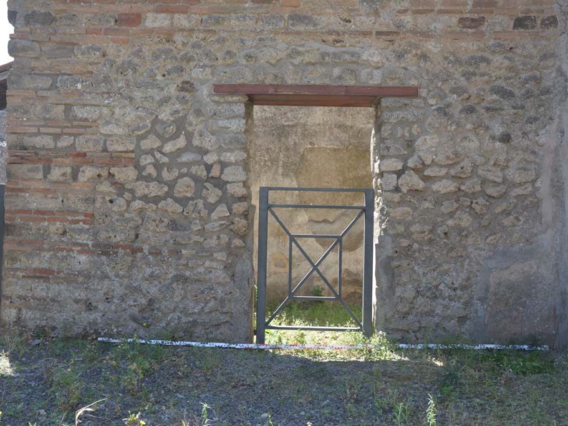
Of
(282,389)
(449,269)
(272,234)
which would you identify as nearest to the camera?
(282,389)

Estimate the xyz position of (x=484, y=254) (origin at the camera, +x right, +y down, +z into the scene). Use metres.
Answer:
(1.77, 0.37, 4.75)

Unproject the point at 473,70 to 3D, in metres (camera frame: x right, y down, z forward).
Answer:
(1.68, -1.26, 4.79)

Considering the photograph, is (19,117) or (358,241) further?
(358,241)

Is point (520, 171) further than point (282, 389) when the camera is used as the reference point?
Yes

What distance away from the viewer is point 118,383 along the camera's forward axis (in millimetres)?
3785

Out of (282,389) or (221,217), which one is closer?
(282,389)

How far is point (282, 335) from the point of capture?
5.59 m

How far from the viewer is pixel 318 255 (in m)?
8.03

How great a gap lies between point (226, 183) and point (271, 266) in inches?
132

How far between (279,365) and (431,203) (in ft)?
6.34

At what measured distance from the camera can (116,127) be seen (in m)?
4.79

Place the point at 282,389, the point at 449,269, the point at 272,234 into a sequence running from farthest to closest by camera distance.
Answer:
1. the point at 272,234
2. the point at 449,269
3. the point at 282,389

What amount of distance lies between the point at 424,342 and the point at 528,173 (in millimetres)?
1746

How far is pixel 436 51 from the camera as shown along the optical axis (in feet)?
15.7

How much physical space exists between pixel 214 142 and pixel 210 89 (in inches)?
18.8

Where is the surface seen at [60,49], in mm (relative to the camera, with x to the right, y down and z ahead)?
(-2015, -1470, 4802)

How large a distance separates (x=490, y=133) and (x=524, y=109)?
364 mm

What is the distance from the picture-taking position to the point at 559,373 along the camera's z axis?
4107 mm

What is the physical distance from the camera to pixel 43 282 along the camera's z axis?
4.77m

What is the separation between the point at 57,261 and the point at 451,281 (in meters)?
3.50

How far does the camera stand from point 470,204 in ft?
15.7

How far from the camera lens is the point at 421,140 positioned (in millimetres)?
4778
